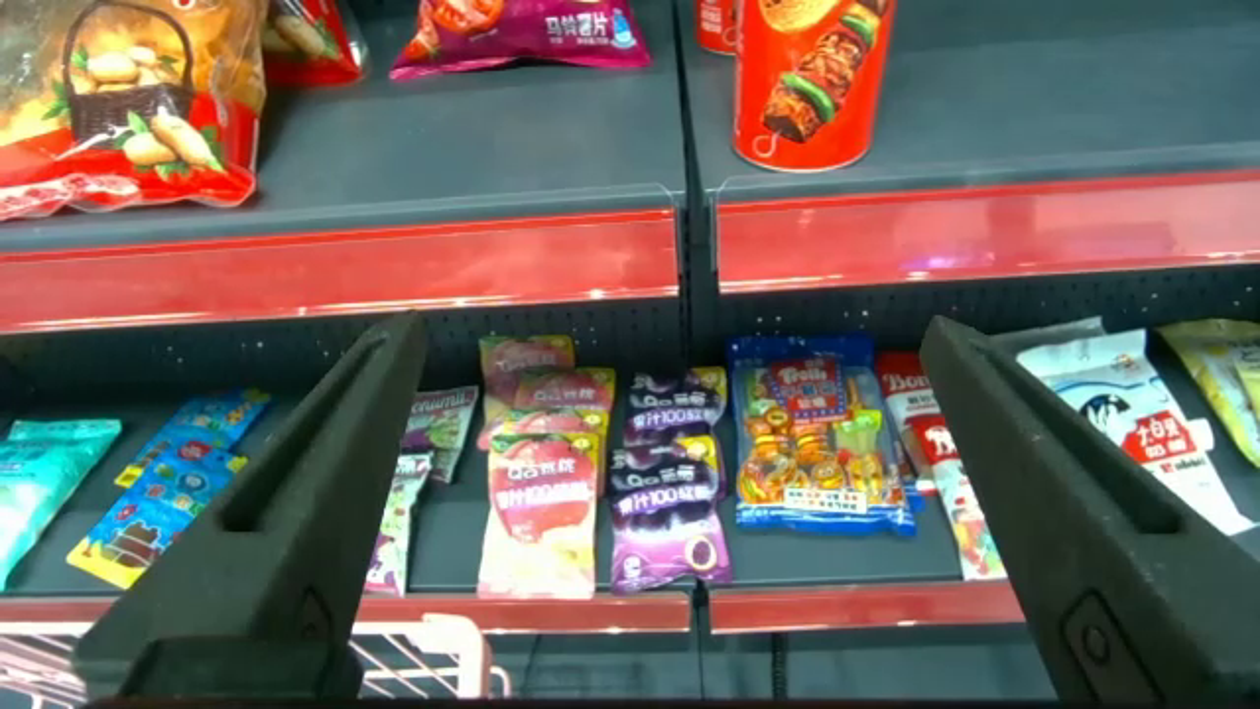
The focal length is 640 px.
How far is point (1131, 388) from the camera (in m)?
0.636
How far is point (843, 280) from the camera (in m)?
0.288
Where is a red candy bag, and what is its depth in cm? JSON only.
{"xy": [475, 32], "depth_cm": 39.5}
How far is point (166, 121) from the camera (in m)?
0.312
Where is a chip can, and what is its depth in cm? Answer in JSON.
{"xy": [812, 52], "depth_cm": 25.7}
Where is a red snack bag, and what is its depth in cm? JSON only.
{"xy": [132, 97], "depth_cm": 31.4}
